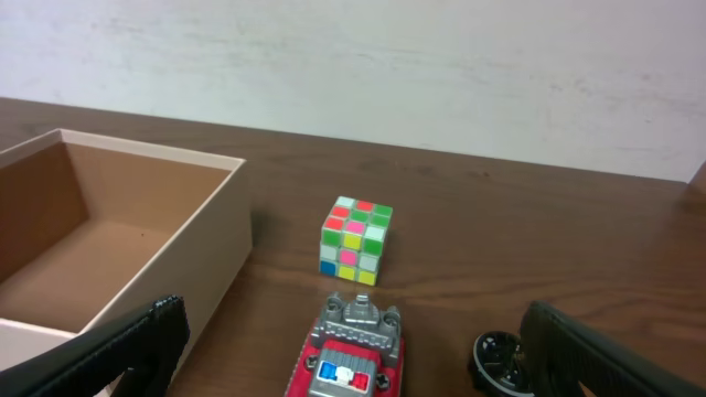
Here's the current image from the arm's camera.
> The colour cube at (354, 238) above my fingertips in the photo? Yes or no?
Yes.
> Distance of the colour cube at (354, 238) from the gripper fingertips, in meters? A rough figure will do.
Approx. 0.22 m.
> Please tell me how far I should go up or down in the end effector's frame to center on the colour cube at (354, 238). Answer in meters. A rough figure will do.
0.09 m down.
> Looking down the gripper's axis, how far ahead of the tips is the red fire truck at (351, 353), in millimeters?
Approx. 70 mm.
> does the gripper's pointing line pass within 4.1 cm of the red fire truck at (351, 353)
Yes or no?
No.
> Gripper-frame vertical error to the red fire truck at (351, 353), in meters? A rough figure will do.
0.09 m down.
